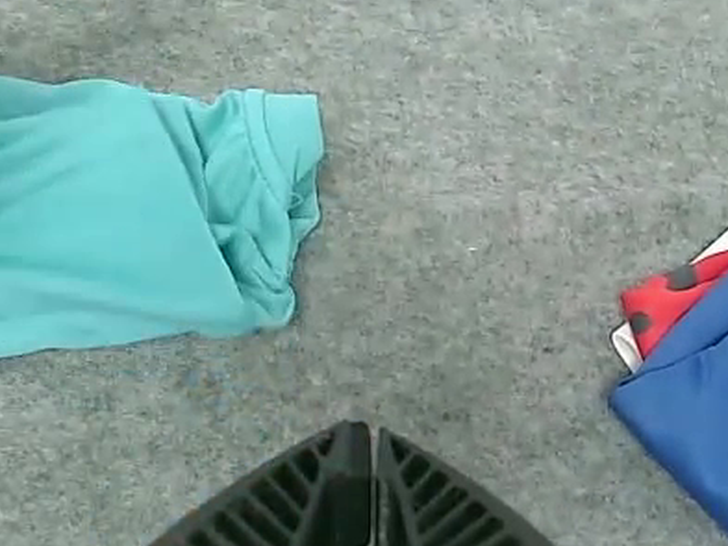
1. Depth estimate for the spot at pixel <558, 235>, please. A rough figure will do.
Approximately 35 cm
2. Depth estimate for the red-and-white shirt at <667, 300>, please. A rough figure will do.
Approximately 32 cm
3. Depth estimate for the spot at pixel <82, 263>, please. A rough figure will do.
Approximately 29 cm
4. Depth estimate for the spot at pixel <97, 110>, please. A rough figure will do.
Approximately 31 cm
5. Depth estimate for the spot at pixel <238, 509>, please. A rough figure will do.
Approximately 11 cm
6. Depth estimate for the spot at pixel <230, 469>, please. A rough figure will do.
Approximately 28 cm
